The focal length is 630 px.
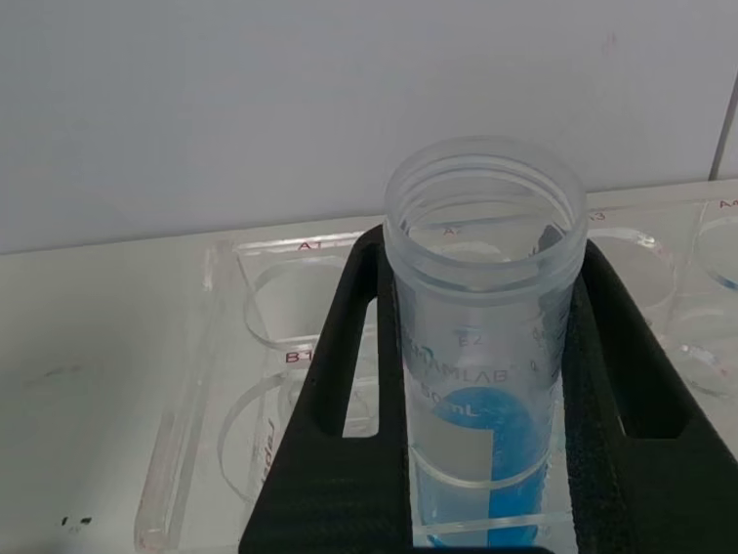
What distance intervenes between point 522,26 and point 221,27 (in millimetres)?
113

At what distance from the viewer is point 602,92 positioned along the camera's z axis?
25.3cm

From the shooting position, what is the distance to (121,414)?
0.839 ft

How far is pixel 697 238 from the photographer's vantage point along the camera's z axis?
26.4cm

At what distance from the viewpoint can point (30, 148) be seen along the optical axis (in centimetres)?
27.5

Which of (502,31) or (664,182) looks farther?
(664,182)

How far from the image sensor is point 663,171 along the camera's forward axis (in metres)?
0.278

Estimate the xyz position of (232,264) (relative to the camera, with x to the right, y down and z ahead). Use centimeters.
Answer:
(-6.2, -0.6, 29.5)

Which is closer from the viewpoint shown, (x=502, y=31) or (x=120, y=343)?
(x=502, y=31)

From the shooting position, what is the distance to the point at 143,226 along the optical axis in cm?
31.0

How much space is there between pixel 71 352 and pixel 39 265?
0.186 ft

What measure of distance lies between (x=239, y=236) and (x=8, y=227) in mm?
108

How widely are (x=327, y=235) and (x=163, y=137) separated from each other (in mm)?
81

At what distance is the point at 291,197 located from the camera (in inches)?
11.43

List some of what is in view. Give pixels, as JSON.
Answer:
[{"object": "blue-pigment tube", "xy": [486, 325]}]

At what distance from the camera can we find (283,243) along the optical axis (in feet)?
0.955

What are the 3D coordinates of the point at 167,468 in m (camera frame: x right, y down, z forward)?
(-0.073, 0.069, 0.236)
